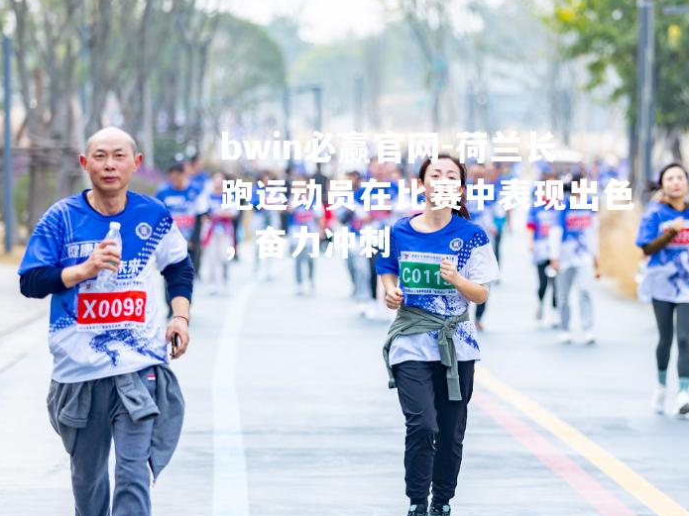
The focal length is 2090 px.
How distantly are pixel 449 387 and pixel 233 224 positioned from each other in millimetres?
21394

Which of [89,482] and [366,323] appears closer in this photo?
[89,482]

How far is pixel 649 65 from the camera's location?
111 feet

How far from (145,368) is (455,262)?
1.99m

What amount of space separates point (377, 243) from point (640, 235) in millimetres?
4148

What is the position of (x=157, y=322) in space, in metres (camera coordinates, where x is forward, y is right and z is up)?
(7.34, -0.66, -0.23)

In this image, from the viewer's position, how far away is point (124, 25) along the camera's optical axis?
170 ft

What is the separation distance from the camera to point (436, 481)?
8.90 meters

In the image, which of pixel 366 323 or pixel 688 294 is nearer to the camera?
pixel 688 294

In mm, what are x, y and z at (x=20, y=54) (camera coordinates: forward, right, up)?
(37677, -5820, 3653)

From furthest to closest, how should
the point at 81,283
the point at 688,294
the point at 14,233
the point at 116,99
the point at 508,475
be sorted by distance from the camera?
the point at 116,99 > the point at 14,233 > the point at 688,294 > the point at 508,475 > the point at 81,283

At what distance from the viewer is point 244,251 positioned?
42.4 metres

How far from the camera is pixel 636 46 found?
40465mm

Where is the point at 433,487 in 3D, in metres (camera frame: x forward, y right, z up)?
(8.92, 0.38, -0.98)

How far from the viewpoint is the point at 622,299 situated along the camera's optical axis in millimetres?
26735

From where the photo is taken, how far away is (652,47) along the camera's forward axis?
37.5 meters

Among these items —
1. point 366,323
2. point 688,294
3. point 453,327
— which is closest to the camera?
point 453,327

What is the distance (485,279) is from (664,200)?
514 cm

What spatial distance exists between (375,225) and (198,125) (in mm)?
44426

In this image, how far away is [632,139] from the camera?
142 feet

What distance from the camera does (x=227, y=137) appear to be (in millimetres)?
20843

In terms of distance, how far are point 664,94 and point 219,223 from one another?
16.4 metres

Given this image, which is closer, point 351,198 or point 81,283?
point 81,283
